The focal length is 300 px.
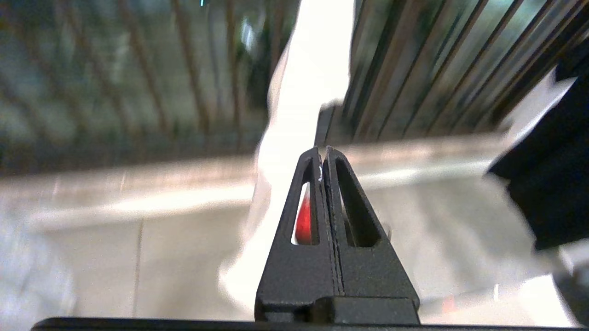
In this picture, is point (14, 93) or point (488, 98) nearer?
point (14, 93)

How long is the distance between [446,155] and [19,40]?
64.24 inches

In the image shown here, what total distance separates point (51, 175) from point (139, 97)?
20.09 inches

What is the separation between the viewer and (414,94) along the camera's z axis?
1.209 meters

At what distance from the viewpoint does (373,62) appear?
1075 millimetres

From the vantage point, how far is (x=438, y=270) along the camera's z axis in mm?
1384

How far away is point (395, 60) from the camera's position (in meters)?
1.058

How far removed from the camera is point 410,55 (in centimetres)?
105.7

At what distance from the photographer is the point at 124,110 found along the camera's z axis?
102.3 centimetres

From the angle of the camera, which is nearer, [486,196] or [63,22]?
[63,22]

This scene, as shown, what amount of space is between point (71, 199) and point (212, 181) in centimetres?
54.6

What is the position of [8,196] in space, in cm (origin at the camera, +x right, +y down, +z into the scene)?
(-104.8, 9.9, 107.9)

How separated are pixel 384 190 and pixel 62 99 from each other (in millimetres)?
1438

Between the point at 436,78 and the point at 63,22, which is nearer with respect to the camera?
the point at 63,22

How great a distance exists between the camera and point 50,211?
1.193 meters

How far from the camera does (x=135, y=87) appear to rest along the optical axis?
3.159 ft

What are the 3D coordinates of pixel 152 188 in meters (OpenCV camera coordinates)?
(-0.579, 0.075, 1.205)

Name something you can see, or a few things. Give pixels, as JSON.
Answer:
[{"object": "blurred white garment", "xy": [299, 105]}]
